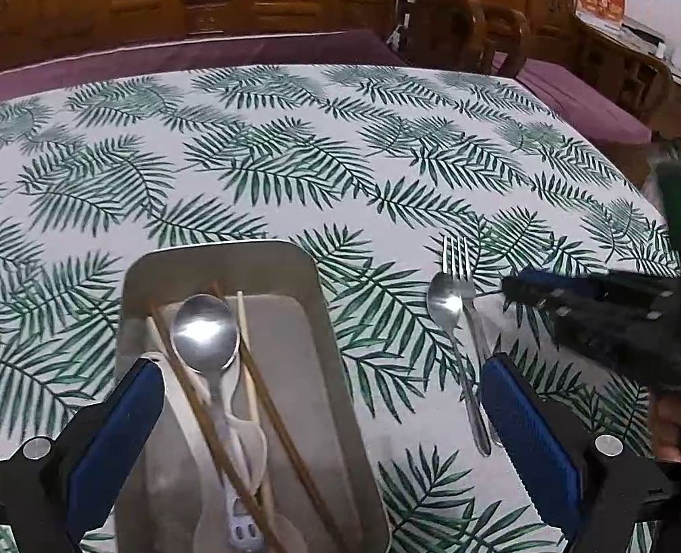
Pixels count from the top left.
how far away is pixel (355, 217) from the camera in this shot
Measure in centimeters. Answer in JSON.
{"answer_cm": 37.9}

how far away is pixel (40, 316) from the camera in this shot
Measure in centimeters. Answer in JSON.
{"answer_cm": 26.0}

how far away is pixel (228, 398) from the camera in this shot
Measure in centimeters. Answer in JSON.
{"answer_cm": 24.1}

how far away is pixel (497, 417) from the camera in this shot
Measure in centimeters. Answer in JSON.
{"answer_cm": 10.7}

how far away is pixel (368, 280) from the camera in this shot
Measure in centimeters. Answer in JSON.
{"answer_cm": 32.8}

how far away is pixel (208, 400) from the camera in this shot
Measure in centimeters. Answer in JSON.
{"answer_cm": 22.8}

